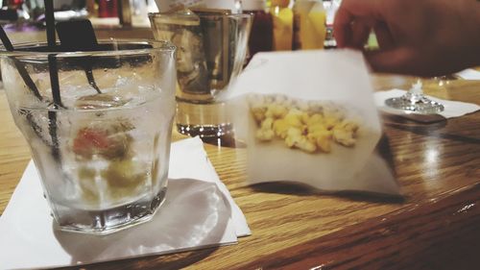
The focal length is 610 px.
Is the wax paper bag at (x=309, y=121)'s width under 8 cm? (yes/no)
No
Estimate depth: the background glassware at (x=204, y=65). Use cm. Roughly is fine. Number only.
59
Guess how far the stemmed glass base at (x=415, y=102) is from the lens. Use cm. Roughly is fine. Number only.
67
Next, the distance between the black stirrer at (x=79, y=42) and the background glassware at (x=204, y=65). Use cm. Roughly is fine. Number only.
21
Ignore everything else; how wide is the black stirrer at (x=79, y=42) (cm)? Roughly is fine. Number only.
2
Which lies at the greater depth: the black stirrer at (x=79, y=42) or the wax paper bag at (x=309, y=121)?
wax paper bag
